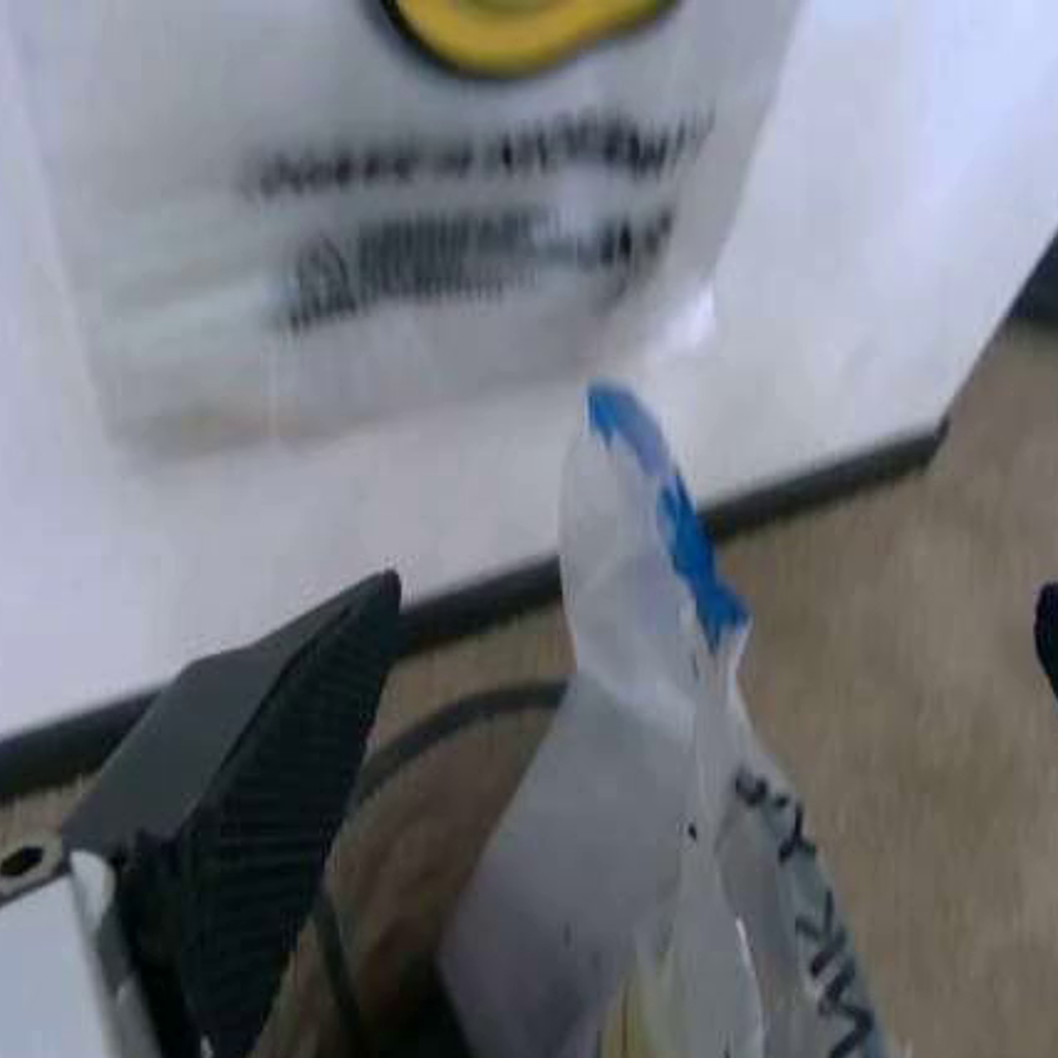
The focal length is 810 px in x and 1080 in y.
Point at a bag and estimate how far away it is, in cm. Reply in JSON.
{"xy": [335, 209], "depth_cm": 30.2}
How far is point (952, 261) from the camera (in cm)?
60.4
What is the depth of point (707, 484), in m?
0.65
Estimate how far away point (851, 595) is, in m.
0.74
